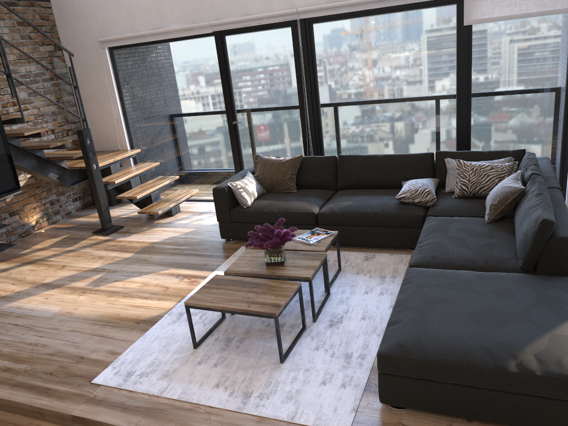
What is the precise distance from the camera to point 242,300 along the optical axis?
3.06 meters

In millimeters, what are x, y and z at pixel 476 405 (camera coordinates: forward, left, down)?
(2311, -906, 867)

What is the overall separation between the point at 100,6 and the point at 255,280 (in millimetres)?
4514

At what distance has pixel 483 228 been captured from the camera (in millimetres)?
3644

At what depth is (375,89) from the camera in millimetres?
5192

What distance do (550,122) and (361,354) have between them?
3.21m

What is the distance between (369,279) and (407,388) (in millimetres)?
1511

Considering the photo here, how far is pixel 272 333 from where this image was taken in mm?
3319

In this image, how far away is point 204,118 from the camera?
607 centimetres

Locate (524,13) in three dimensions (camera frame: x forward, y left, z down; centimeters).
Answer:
(439, -215, -185)

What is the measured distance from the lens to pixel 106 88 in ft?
20.9

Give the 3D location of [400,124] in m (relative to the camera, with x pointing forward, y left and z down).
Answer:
(5.23, -1.24, -1.02)

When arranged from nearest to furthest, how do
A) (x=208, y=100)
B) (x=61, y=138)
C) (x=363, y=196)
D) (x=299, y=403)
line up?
(x=299, y=403) < (x=363, y=196) < (x=208, y=100) < (x=61, y=138)

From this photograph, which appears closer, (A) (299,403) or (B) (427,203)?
(A) (299,403)

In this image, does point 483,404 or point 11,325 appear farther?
point 11,325

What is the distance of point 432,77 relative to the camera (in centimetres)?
495

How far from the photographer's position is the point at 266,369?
2956 millimetres

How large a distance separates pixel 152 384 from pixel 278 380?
763 mm

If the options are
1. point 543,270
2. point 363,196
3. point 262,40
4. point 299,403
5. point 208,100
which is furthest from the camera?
point 208,100

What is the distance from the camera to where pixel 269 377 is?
113 inches

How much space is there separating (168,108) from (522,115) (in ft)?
13.3

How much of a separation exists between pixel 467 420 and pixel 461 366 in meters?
0.33

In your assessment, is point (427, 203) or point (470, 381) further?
point (427, 203)
